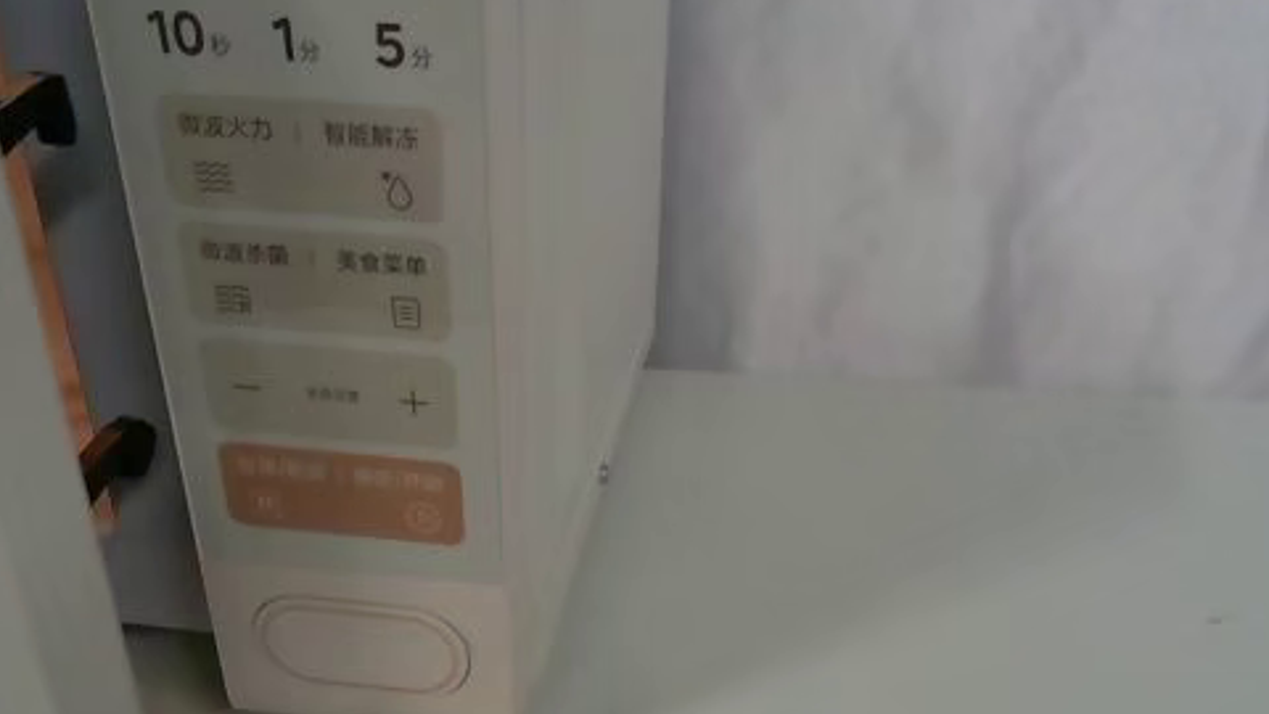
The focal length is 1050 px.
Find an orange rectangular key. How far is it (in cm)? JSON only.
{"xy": [345, 493], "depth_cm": 24.4}
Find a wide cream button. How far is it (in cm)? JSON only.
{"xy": [360, 657], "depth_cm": 26.9}
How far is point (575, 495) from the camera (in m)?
0.334
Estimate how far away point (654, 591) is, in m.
0.366
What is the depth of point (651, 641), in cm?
34.1
